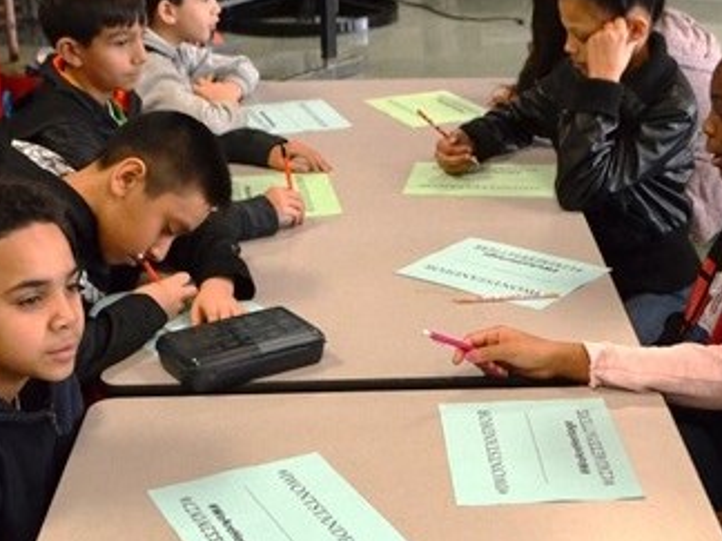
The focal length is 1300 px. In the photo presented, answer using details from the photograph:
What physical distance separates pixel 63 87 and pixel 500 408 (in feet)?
3.66

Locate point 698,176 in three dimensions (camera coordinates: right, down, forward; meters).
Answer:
(0.63, -0.17, 2.50)

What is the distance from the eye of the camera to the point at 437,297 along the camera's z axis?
5.95 feet

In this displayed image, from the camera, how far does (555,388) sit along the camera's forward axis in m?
1.57

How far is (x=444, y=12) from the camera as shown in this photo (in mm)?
6325

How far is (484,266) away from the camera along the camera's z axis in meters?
1.92

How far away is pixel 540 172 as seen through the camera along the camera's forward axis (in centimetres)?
237

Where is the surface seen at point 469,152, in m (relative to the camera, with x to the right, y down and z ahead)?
(0.19, -0.21, 2.36)

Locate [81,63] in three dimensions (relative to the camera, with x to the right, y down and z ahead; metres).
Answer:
(-0.51, -0.38, 2.36)

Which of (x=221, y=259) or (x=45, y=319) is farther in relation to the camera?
(x=221, y=259)

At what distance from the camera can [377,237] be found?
6.71ft

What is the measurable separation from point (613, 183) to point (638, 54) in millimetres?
298

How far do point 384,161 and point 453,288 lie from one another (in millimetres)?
634

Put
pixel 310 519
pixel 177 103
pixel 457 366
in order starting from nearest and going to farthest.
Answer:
pixel 310 519 → pixel 457 366 → pixel 177 103

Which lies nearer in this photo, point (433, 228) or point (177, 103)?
point (433, 228)

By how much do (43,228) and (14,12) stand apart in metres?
4.10

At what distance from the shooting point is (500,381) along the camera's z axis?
5.24ft

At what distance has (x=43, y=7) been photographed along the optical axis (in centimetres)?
246

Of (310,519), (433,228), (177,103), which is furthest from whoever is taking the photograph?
(177,103)

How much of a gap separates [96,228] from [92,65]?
0.58m

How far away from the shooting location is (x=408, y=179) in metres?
2.31

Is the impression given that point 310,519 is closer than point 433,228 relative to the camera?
Yes

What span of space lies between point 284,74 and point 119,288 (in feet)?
10.7
